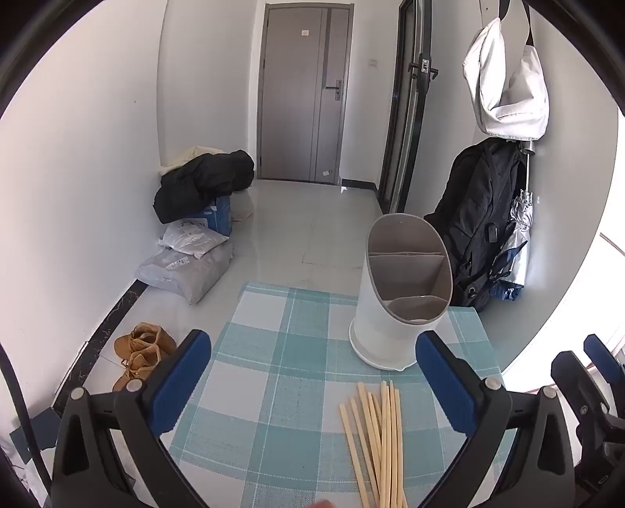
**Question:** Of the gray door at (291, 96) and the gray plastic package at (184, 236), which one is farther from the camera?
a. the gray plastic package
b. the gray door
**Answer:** b. the gray door

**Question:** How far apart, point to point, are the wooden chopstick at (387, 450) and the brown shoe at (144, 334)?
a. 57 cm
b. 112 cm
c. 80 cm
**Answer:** c. 80 cm

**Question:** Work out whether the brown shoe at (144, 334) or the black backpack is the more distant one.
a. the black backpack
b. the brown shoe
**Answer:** b. the brown shoe

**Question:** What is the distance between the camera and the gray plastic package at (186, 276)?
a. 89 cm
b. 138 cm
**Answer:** a. 89 cm

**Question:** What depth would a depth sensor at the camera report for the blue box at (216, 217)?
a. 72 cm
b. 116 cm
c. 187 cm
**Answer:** b. 116 cm

